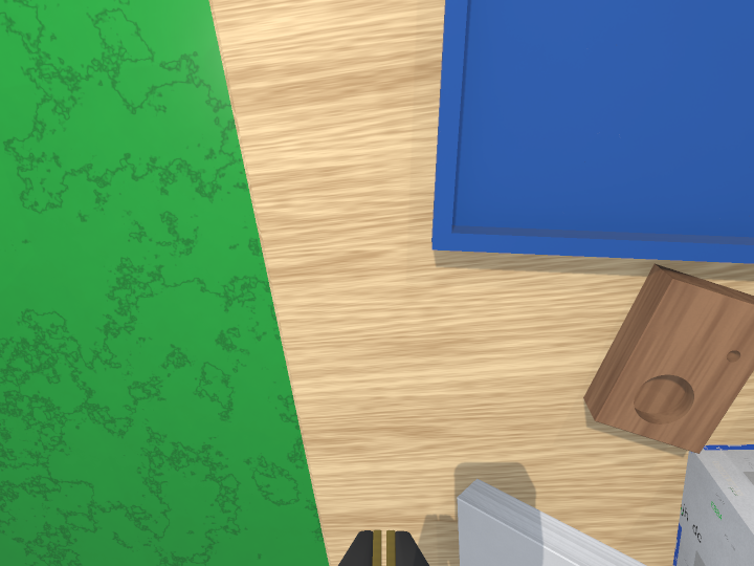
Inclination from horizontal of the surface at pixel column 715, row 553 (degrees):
90
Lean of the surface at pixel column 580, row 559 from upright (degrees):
1
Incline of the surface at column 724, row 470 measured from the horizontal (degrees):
90
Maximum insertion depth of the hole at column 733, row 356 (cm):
0.3
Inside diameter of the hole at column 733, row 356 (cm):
0.5
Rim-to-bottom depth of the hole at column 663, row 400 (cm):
0.8
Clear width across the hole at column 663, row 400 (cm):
2.3
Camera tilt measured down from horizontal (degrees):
69
